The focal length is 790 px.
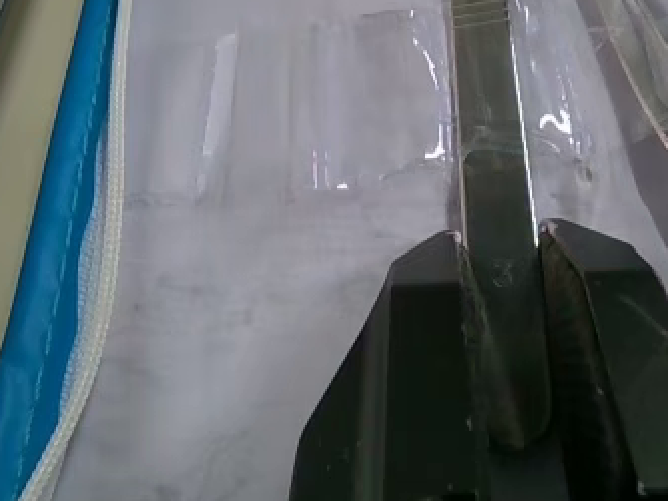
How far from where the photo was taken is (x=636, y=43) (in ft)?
0.379

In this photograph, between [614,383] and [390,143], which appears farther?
[390,143]

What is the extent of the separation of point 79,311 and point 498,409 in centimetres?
5.8

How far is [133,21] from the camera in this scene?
13.6 centimetres

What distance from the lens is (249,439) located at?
10.3 cm

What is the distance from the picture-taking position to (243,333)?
0.109 m

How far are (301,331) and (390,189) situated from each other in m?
0.024

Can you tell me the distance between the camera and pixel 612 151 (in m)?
0.108

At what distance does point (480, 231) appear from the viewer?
10.0cm

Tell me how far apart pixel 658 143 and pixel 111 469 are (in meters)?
0.084

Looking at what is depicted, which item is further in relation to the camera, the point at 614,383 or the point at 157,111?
the point at 157,111

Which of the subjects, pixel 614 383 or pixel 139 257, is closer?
pixel 614 383

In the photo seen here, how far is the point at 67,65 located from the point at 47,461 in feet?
0.218

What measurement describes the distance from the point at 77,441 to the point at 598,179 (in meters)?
0.076

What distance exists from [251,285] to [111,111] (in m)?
0.037

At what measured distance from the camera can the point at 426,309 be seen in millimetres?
75

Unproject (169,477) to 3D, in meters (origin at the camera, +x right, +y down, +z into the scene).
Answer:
(-0.020, 0.028, 0.102)

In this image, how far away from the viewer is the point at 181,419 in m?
0.105

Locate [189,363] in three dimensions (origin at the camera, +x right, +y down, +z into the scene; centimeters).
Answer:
(-1.9, 1.5, 10.8)

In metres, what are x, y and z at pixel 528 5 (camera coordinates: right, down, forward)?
(0.032, -0.040, 0.123)

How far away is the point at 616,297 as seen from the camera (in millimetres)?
74
